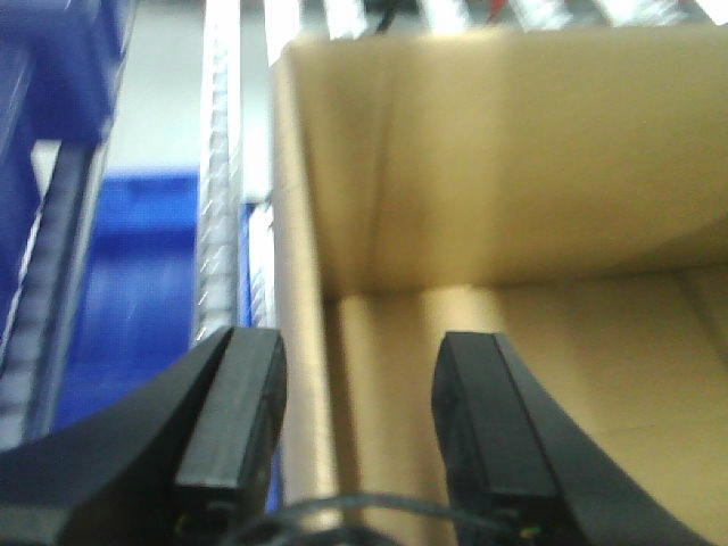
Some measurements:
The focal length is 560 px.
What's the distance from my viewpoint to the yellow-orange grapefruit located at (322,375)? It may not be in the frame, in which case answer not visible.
not visible

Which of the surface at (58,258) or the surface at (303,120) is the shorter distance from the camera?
the surface at (303,120)

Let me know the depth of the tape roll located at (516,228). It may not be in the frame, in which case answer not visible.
not visible

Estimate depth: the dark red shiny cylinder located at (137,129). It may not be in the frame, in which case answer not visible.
not visible

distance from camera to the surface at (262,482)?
approx. 9.2 centimetres

